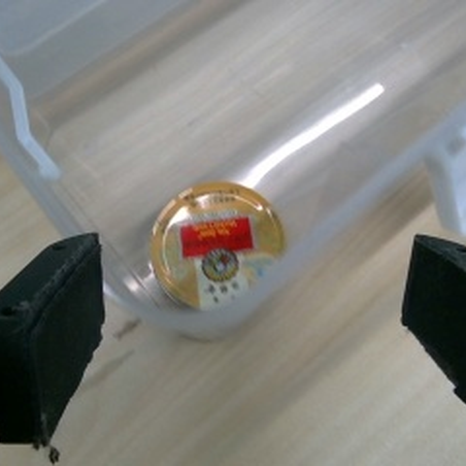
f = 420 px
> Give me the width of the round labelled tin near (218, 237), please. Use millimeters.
68 mm
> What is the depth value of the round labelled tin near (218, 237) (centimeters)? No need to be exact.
22 cm
